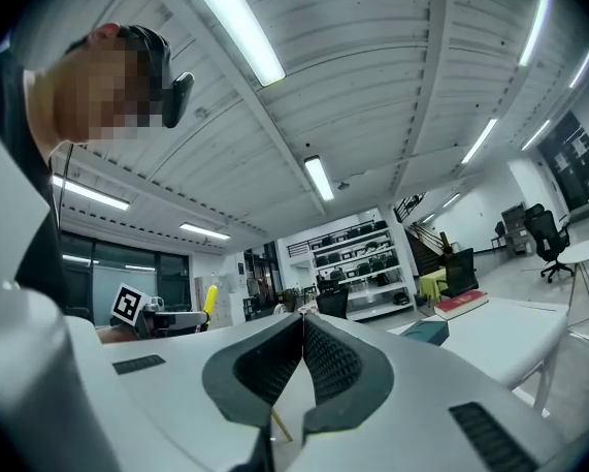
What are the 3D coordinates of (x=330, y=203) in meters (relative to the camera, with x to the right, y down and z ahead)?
(0.929, -0.832, 3.918)

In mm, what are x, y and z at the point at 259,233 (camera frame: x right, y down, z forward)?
(-1051, -64, 4618)

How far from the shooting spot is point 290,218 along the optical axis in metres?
4.33

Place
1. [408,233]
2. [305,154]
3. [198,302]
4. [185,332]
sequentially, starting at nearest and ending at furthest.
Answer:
[185,332]
[305,154]
[198,302]
[408,233]

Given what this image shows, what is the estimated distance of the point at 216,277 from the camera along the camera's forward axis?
4457mm

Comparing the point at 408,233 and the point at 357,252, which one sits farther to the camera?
the point at 408,233

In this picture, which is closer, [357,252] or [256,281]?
[357,252]

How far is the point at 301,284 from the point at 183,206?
162.58 inches

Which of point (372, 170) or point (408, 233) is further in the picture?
point (408, 233)

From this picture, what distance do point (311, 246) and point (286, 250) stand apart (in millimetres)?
1497

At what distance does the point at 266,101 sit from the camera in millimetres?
1357

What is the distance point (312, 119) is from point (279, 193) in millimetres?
1631

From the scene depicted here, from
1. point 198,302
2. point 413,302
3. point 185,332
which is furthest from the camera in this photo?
point 198,302

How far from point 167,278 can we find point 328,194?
4779 millimetres

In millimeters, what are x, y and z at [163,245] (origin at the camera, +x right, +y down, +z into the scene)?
(-3585, 237, 3593)

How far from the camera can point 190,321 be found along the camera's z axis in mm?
256

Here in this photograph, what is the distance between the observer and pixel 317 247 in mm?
3883

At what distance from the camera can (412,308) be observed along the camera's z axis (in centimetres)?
273.6

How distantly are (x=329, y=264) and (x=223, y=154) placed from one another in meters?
3.06

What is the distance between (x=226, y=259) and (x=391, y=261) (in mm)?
4996

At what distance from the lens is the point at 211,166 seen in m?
2.05

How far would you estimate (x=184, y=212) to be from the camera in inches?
115.47

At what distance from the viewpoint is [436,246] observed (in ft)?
13.80
